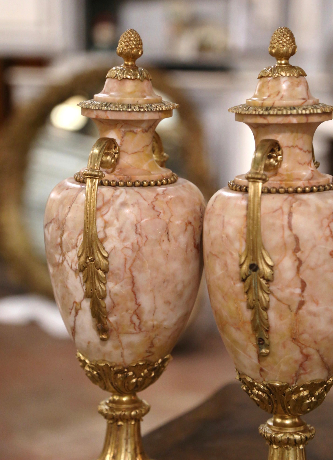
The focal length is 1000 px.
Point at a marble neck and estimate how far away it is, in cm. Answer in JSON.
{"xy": [132, 148], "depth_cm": 85.1}
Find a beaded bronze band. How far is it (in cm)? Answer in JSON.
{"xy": [130, 182], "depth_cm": 83.6}
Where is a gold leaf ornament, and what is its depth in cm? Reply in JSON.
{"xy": [254, 245], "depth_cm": 77.2}
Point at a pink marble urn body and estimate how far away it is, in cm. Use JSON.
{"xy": [129, 235], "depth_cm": 81.4}
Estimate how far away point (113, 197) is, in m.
0.82
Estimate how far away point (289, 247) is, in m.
0.77
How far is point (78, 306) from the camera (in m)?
0.84
